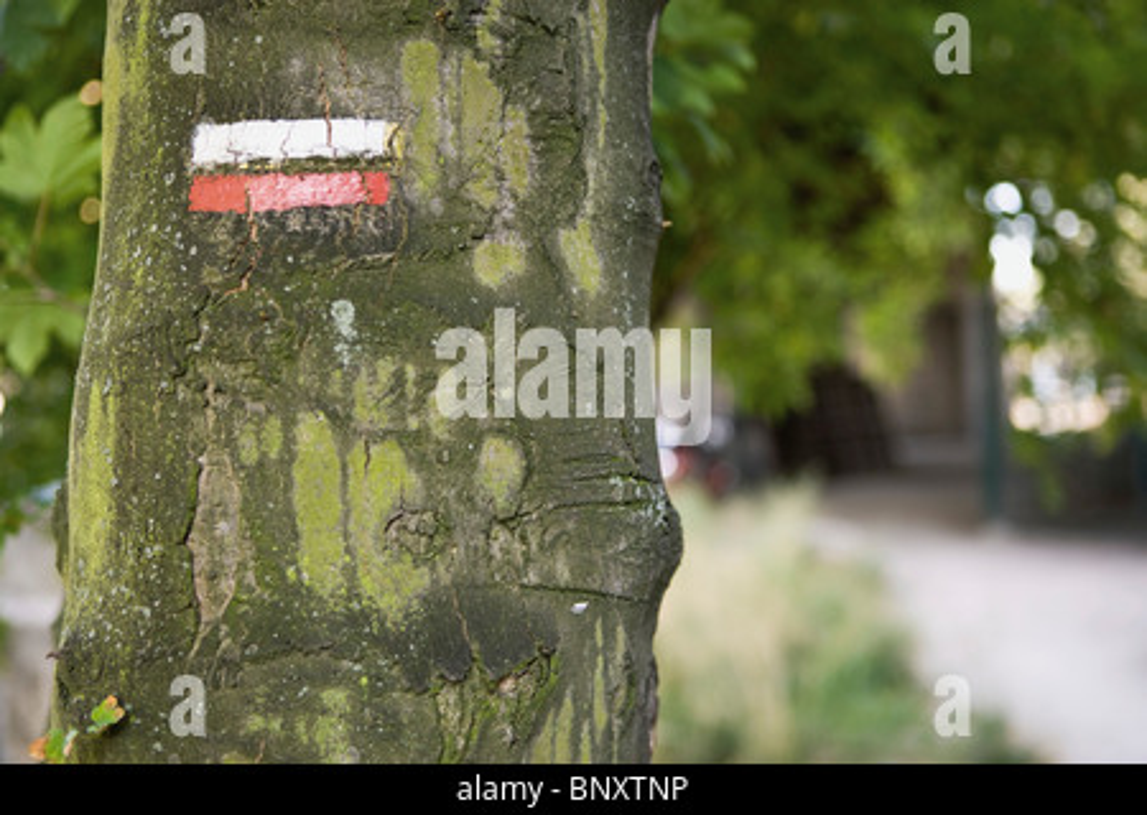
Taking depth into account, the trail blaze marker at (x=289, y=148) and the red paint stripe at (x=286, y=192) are 0.022 m apart.
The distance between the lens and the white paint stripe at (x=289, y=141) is 0.890 m.
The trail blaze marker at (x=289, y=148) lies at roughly 0.890 m from the camera.
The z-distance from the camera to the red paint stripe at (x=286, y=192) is 0.889 m.
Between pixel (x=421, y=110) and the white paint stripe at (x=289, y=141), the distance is 0.069 m.
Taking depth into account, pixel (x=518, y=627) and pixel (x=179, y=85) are 0.327 m apart.
